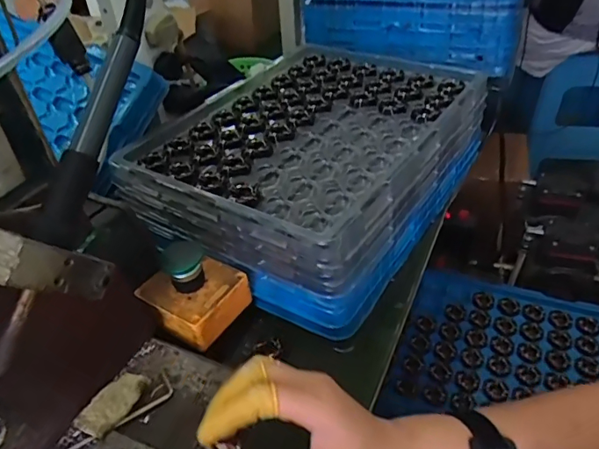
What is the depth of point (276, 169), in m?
0.534
